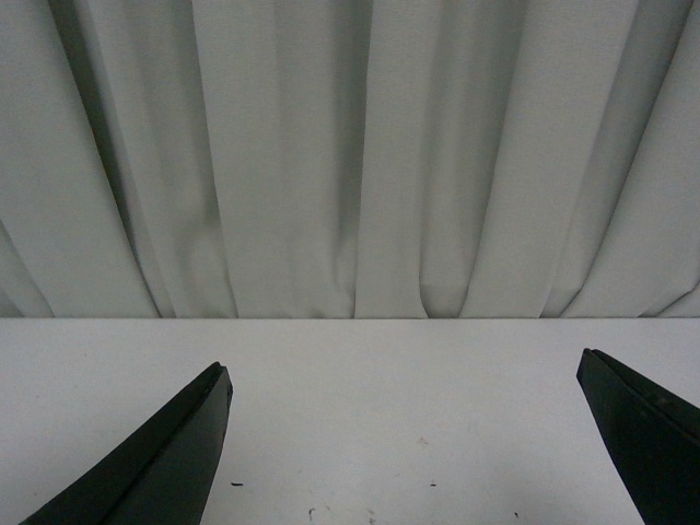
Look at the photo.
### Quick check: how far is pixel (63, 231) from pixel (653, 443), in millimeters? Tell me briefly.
Around 535 millimeters, point to point.

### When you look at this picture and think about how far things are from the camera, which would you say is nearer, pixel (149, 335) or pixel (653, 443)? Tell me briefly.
Pixel (653, 443) is closer.

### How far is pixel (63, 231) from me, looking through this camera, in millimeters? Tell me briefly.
Roughly 464 millimeters from the viewpoint.

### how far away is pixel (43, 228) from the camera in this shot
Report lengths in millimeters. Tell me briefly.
Roughly 462 millimeters from the viewpoint.

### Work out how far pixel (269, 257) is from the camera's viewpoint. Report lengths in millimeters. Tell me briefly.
Estimated at 471 millimeters.

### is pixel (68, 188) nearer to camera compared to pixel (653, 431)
nope

